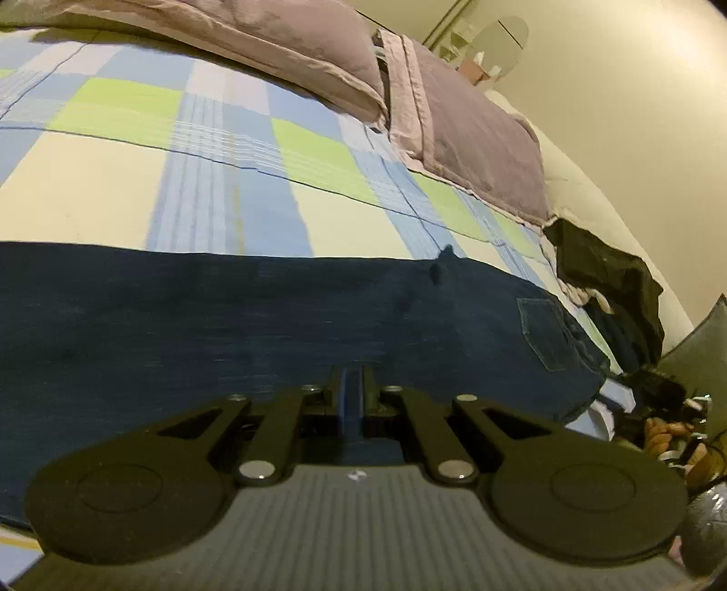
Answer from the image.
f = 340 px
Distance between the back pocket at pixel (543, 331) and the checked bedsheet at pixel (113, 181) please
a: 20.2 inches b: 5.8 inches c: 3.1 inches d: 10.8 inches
a
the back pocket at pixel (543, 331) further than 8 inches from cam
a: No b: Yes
b
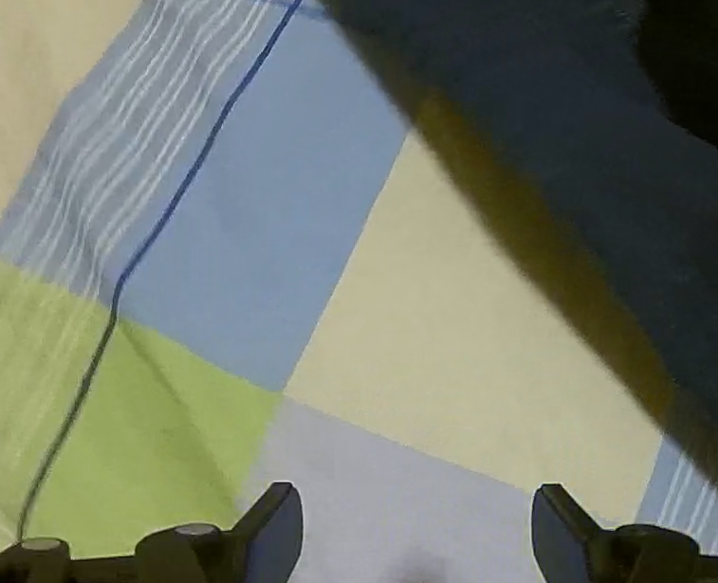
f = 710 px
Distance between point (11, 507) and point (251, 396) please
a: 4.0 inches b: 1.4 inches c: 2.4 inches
a
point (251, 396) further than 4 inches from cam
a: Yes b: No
a
